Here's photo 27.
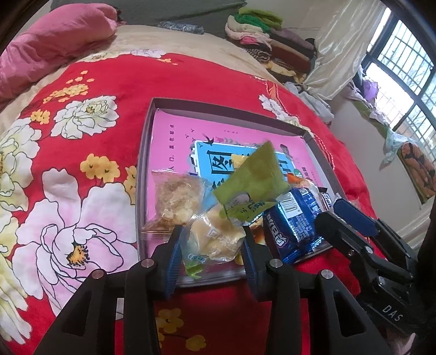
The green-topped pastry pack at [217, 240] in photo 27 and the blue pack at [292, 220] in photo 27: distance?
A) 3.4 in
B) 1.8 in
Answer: A) 3.4 in
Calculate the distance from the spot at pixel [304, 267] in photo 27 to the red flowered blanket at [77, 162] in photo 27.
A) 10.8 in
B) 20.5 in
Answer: A) 10.8 in
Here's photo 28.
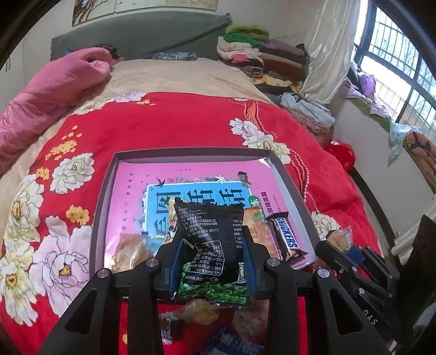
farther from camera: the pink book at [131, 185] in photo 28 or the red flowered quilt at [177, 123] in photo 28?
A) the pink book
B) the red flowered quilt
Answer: B) the red flowered quilt
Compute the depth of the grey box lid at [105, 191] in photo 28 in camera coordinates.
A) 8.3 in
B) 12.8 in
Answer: A) 8.3 in
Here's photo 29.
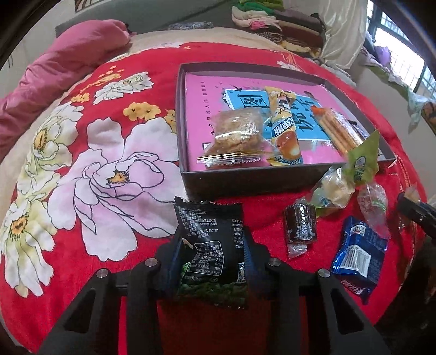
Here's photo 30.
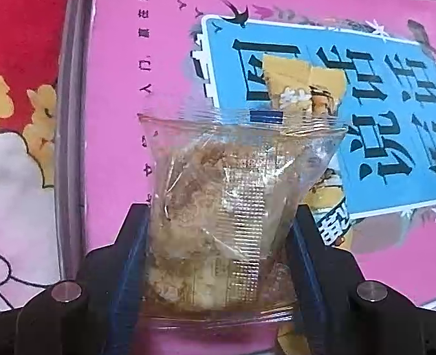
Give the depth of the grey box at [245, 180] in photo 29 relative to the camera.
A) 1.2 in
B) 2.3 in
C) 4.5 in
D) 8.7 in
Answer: C) 4.5 in
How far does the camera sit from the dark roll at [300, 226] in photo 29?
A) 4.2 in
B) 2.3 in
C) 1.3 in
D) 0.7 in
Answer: A) 4.2 in
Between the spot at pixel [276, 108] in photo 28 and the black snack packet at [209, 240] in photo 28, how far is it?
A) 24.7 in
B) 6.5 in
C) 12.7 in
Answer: A) 24.7 in
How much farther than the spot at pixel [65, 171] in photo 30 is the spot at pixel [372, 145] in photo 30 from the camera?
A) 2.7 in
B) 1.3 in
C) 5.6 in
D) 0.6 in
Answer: A) 2.7 in
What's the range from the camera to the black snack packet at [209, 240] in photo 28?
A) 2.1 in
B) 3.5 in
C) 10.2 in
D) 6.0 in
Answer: B) 3.5 in
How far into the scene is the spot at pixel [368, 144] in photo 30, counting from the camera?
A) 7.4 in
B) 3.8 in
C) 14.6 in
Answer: A) 7.4 in
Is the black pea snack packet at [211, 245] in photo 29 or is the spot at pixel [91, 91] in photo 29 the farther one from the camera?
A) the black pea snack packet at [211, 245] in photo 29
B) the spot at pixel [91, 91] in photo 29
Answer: B) the spot at pixel [91, 91] in photo 29
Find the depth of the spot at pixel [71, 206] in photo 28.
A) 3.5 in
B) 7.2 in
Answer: B) 7.2 in
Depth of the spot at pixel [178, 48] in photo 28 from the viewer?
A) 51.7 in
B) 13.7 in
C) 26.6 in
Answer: A) 51.7 in
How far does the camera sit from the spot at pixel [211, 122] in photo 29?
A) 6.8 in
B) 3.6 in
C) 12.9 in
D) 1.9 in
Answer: A) 6.8 in
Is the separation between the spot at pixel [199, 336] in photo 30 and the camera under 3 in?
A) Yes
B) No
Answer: B) No
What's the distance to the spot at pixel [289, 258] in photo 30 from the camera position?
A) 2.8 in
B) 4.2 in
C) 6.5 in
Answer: B) 4.2 in
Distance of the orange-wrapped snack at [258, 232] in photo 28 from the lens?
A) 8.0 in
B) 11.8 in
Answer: A) 8.0 in
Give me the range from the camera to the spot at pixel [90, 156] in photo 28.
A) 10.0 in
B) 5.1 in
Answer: A) 10.0 in
